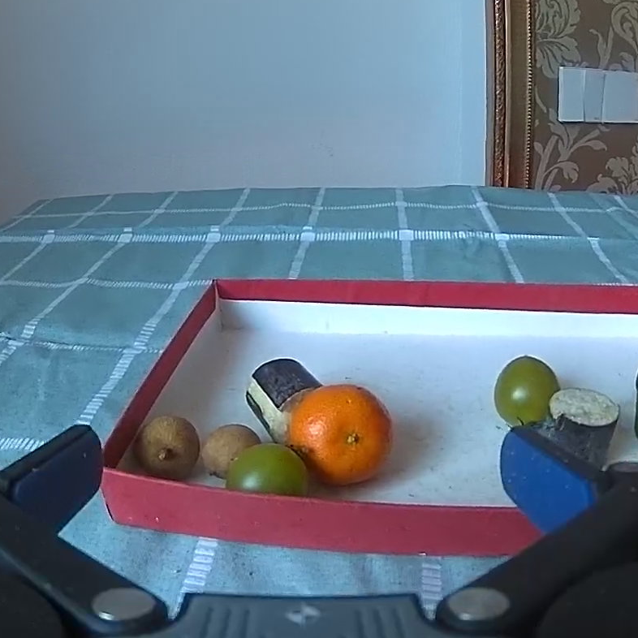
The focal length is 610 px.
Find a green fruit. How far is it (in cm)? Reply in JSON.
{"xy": [268, 470], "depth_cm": 22.6}
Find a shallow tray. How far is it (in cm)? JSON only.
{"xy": [304, 521], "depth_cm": 21.3}
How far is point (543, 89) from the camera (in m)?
0.857
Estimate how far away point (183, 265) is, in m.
0.512
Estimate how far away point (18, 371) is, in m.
0.357
